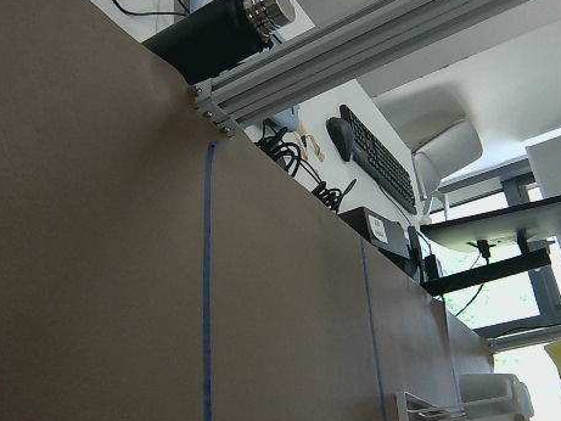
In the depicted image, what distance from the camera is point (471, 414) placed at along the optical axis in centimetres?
81.9

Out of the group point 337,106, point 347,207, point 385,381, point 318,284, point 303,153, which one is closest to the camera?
point 318,284

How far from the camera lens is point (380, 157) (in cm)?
150.2

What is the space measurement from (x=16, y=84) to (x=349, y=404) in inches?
21.05

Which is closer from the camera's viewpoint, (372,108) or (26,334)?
(26,334)

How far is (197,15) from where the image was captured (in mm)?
627

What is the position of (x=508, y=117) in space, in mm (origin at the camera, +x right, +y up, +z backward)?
(1083, 443, -2713)

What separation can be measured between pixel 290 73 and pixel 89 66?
192 mm

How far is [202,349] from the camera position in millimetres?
501

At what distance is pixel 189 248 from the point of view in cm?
53.2

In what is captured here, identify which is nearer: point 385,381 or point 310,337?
point 310,337

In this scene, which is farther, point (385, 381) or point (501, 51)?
point (501, 51)

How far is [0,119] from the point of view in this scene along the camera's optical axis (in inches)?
15.46

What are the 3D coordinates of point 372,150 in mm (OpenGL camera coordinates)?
(238, 155, -1464)

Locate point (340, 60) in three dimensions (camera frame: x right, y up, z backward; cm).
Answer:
(5.8, 14.6, -55.4)

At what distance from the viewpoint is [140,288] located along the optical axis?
45.9 cm

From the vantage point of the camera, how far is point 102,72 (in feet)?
1.652

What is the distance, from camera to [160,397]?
44.0 centimetres

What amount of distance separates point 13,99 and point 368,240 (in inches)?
30.96

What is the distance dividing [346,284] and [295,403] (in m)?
0.257

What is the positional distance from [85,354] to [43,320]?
40 mm

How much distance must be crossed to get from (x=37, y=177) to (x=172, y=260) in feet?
0.471

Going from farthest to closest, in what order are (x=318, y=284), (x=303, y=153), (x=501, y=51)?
(x=501, y=51), (x=303, y=153), (x=318, y=284)
